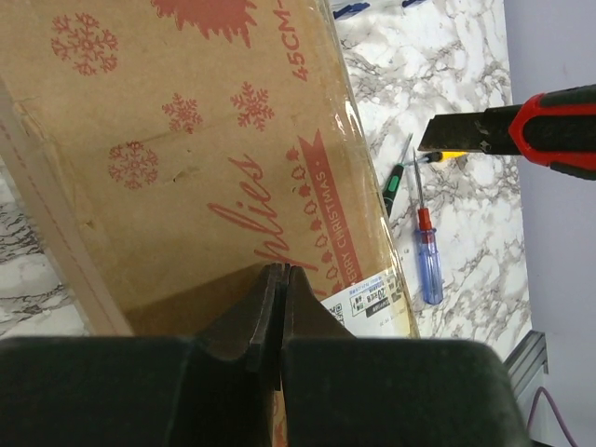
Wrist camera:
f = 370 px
### Along the viewing direction, how far away is the green-handled screwdriver located at (391, 191) (centimetres)? Use a full sentence.
Seen from the camera, the green-handled screwdriver located at (391, 191) lies at a depth of 39 cm.

### In this picture, how far from the camera is the spot at (524, 244) (centimetres)? Answer in a sentence.
The distance between the camera and the spot at (524, 244) comes out to 68 cm.

### hey which is further back, the red-and-black utility knife located at (521, 135) or the spot at (89, 211)
Use a full sentence.
Of the red-and-black utility knife located at (521, 135) and the spot at (89, 211), the one with the larger depth is the red-and-black utility knife located at (521, 135).

### The spot at (38, 104) is how far from the camera (centimetres)? Use a full sentence.
Looking through the camera, the spot at (38, 104) is about 10 cm away.

### Looking at this photo, what's the depth of the spot at (42, 84) (centimetres)? Use a full sentence.
In camera coordinates, the spot at (42, 84) has a depth of 10 cm.

### Quick check: how far is the red-and-black utility knife located at (521, 135) from the green-handled screwdriver located at (391, 191) (centimetres)? Use a full sentence.
The straight-line distance between the red-and-black utility knife located at (521, 135) and the green-handled screwdriver located at (391, 191) is 26 cm.

### Tell me the distance between the spot at (524, 244) and the spot at (38, 104). Answer in centimetres. Use a full sentence.
Between the spot at (524, 244) and the spot at (38, 104), the distance is 76 cm.

### How far are the spot at (196, 231) and the spot at (241, 306) from each other (centimetres)? Use a full sentence.
The straight-line distance between the spot at (196, 231) and the spot at (241, 306) is 5 cm.

